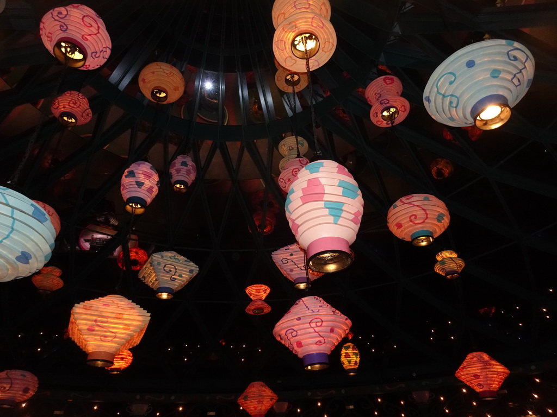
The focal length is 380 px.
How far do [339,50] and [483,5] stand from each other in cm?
289

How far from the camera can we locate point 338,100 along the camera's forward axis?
8867 millimetres

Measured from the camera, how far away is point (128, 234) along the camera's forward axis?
781 cm

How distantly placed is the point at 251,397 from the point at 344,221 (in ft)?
32.6

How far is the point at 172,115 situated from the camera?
10258 millimetres

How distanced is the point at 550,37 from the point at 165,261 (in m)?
7.94

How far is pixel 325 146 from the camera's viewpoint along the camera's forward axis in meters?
10.8

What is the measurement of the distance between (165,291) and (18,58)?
506 cm

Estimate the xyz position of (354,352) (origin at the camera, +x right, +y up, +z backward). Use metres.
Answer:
(2.42, -4.56, -12.10)

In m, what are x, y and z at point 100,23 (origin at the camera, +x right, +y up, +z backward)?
(-2.40, 2.49, -5.14)

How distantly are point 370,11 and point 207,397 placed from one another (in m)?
14.2

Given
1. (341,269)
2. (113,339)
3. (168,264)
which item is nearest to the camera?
(341,269)

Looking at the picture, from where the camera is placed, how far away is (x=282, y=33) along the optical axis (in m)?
4.16

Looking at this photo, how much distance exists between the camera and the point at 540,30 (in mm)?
6258

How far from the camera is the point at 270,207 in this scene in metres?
13.0

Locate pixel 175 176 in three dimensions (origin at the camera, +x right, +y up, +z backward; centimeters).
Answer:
(-247, 76, -915)

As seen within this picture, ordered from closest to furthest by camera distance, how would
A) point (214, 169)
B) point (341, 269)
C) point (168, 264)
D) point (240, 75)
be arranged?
point (341, 269) < point (168, 264) < point (240, 75) < point (214, 169)

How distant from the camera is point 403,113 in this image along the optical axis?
6.95 metres

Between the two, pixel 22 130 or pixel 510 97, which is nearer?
pixel 510 97

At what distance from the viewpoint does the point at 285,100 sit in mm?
9906

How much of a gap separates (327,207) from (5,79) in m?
8.92

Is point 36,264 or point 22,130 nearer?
point 36,264

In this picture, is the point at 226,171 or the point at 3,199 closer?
the point at 3,199
